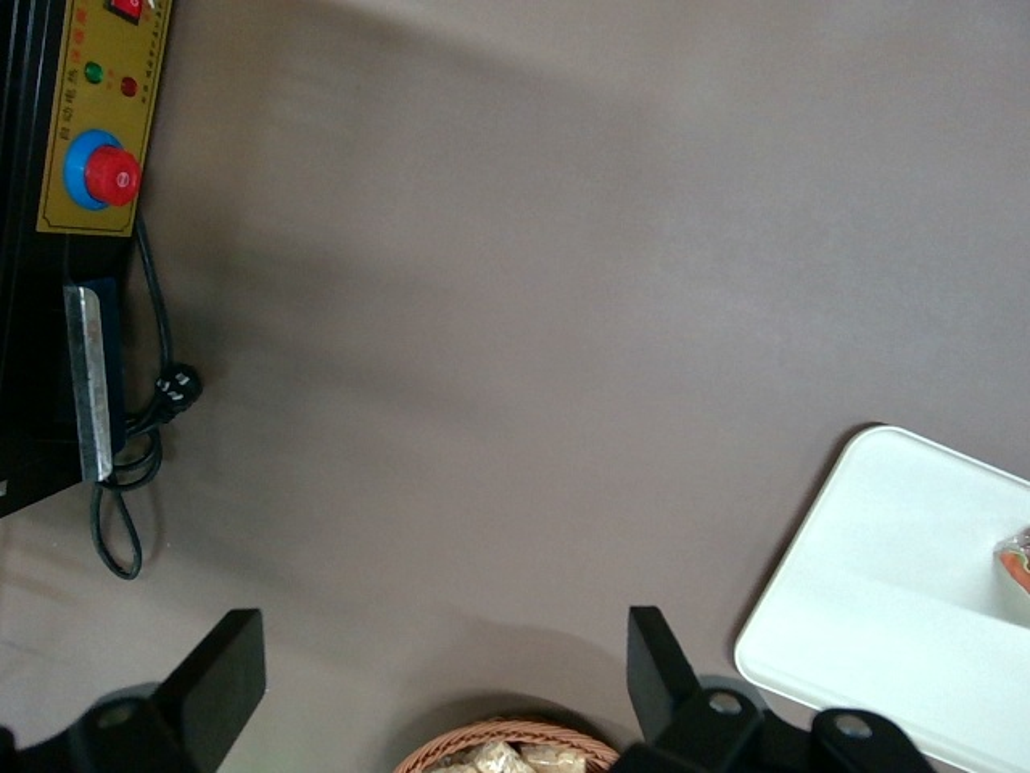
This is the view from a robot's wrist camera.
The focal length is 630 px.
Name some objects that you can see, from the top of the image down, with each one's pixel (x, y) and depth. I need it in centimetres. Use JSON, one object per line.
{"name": "black power cable", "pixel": [177, 385], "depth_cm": 51.2}
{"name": "white plastic tray", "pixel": [887, 599], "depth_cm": 53.6}
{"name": "brown wicker basket", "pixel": [596, 751], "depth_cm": 54.4}

